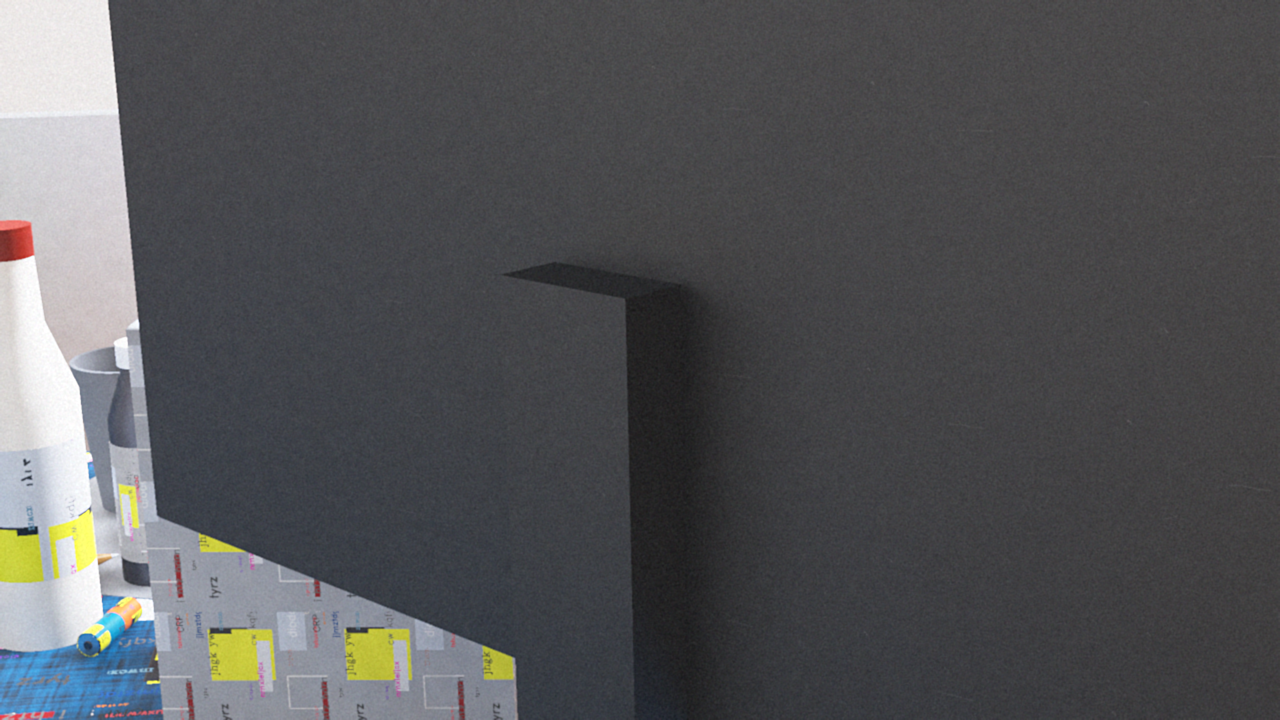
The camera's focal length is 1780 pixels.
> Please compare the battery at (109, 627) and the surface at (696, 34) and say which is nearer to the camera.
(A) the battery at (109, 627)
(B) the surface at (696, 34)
(B) the surface at (696, 34)
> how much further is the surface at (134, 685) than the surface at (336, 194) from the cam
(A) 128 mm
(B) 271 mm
(B) 271 mm
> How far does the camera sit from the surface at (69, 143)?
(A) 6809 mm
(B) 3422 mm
(B) 3422 mm
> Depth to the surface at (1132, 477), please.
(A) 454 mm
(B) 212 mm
(A) 454 mm
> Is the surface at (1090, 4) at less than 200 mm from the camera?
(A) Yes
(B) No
(B) No
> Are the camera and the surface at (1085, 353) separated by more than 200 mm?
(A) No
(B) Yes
(B) Yes
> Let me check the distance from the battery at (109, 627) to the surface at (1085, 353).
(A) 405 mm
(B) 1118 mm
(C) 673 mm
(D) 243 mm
(C) 673 mm
